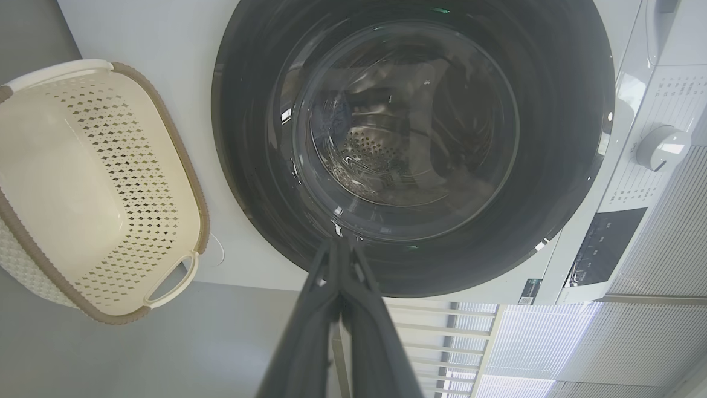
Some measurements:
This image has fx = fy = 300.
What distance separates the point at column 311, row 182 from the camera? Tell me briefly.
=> The point at column 311, row 182 sits about 43.5 centimetres away.
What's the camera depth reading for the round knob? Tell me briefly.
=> Estimated at 34.1 centimetres.
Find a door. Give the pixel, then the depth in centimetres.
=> column 251, row 103, 35.1 centimetres
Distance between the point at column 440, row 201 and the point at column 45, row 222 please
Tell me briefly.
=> Looks like 52.9 centimetres.
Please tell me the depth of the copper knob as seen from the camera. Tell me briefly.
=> This photo doesn't show any copper knob.
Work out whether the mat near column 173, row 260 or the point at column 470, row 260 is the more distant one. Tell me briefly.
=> The camera can't see the mat from here.
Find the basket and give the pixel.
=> column 171, row 140
